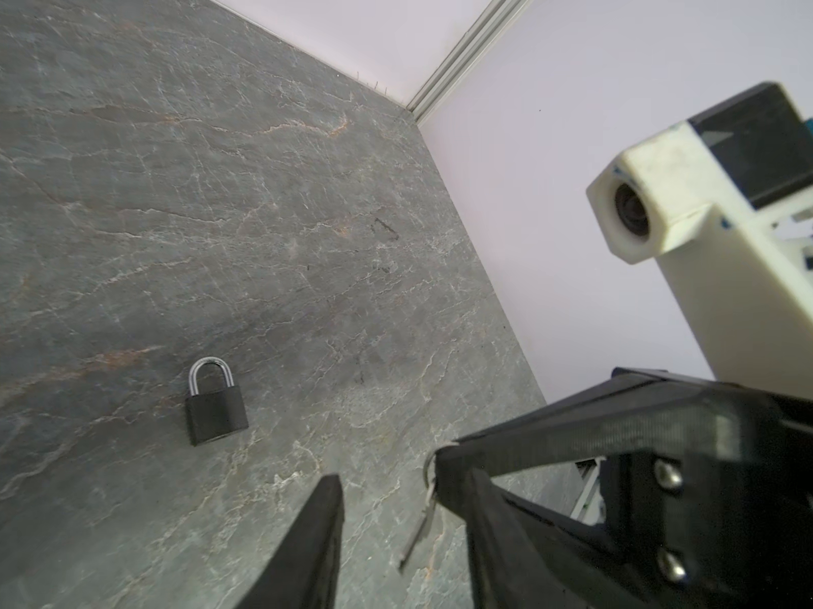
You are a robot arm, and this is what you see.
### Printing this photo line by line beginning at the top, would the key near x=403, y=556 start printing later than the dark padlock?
yes

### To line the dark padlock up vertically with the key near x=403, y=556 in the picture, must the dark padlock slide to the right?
yes

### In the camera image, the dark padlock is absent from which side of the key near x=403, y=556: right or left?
right

